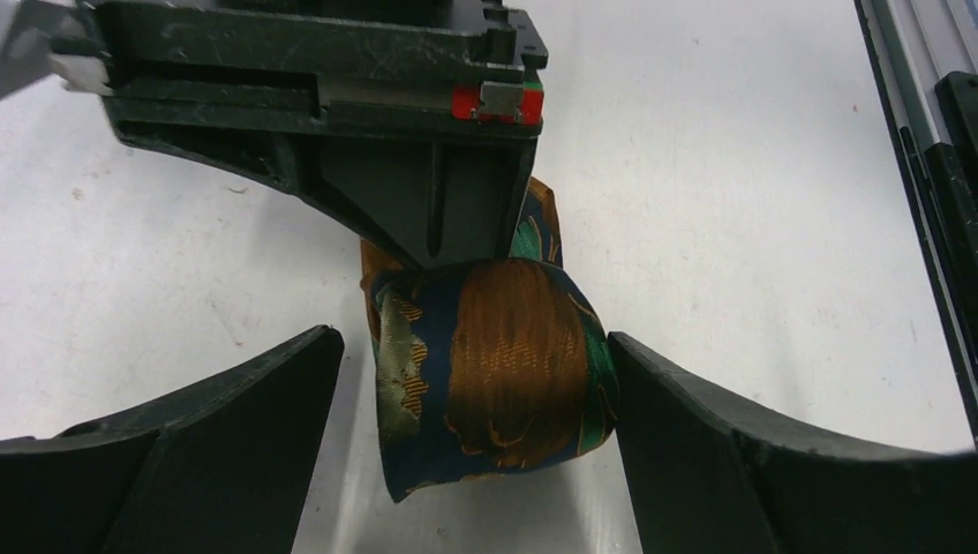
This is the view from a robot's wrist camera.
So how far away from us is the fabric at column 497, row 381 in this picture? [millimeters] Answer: about 116 millimeters
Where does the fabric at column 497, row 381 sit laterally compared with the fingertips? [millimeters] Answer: right 8 millimeters
